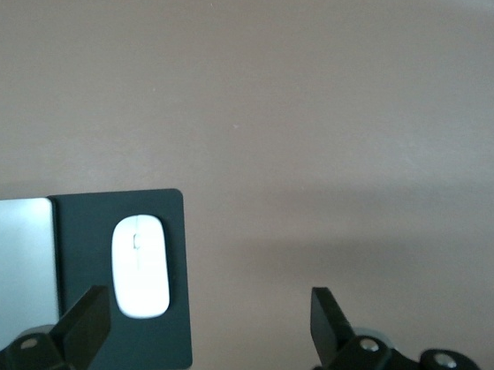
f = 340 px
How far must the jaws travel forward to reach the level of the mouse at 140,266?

8.2 inches

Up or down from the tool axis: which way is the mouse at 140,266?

down

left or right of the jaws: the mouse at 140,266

left

